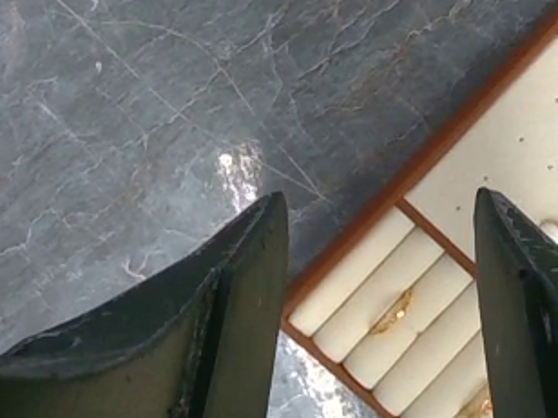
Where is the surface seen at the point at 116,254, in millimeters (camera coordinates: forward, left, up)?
(278, 59, -16)

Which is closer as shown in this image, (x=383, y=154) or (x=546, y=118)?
(x=546, y=118)

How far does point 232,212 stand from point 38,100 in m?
0.081

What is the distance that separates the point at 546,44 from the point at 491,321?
5.69 inches

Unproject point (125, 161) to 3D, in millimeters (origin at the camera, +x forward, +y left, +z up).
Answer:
(271, 55, 18)

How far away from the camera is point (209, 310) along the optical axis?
0.094 metres

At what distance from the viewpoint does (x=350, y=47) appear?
0.851 ft

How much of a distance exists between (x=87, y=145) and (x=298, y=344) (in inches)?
4.18

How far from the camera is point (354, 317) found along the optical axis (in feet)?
0.873

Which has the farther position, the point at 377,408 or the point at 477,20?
the point at 377,408

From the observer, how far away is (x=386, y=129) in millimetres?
264

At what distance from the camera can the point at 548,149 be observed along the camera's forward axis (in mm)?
240

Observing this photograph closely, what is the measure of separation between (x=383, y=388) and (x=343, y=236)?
61 millimetres

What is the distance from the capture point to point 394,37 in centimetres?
25.8

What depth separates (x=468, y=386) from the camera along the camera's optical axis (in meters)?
0.272

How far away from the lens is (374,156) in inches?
10.49

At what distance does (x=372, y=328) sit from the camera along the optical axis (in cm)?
26.7

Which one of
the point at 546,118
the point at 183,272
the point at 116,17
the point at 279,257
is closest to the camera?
the point at 183,272

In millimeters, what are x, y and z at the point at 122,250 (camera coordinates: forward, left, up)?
(278, 57, -15)

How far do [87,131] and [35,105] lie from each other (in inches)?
0.81

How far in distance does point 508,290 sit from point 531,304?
0.017 metres

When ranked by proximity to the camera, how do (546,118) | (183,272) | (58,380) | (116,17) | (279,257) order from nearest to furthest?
1. (58,380)
2. (183,272)
3. (279,257)
4. (546,118)
5. (116,17)

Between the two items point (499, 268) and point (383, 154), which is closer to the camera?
point (499, 268)
